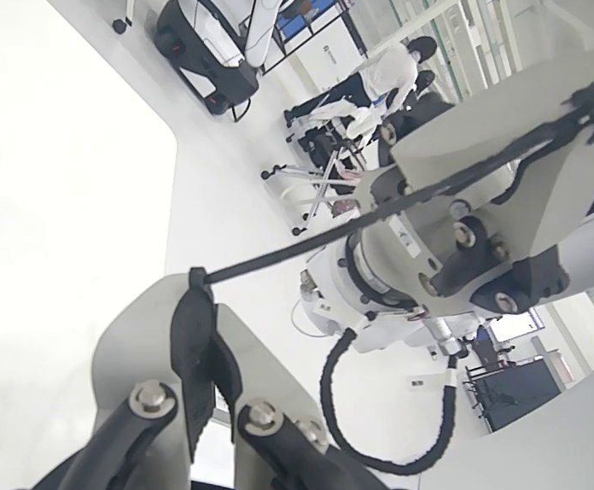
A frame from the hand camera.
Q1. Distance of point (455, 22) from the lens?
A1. 225.2 inches.

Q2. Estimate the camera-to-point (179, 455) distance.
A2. 3.2 inches.

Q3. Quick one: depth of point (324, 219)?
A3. 146.8 inches.

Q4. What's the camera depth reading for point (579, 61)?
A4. 4.4 inches.

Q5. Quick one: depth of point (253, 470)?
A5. 3.2 inches.

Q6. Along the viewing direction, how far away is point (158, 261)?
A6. 18.3 inches.

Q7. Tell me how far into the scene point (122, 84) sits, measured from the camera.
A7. 23.2 inches.

